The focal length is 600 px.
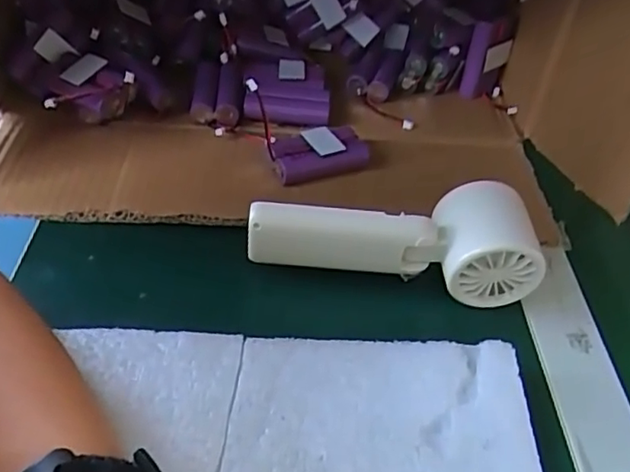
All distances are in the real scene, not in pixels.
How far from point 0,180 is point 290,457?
27.2cm

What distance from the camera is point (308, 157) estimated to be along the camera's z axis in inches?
15.83

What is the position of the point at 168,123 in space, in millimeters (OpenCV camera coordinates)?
(-111, -85, 453)

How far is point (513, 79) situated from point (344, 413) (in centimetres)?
34.4

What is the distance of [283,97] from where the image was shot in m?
0.457

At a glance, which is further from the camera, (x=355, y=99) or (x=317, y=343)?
(x=355, y=99)

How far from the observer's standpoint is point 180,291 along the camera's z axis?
0.359m

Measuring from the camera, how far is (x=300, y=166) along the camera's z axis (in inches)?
15.85

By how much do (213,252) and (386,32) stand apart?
282mm

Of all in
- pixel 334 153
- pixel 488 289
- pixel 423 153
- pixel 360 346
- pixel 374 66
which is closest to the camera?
pixel 360 346

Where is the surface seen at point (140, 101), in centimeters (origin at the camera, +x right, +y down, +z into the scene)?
(-13.0, -10.0, 44.6)

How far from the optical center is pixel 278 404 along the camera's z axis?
0.286 m

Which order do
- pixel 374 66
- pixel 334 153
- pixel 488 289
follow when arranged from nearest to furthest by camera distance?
pixel 488 289 < pixel 334 153 < pixel 374 66

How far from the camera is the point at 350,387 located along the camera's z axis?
29.5cm

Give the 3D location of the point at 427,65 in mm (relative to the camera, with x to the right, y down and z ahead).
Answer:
(92, -139, 488)

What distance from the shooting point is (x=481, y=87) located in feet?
1.690

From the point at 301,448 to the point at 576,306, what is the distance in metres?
0.194

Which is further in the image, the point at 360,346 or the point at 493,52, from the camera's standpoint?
the point at 493,52

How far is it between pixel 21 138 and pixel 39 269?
13.5 centimetres

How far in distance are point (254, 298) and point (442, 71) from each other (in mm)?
263

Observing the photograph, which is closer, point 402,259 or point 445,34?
point 402,259

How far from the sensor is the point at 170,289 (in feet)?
1.171

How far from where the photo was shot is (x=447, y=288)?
344 millimetres
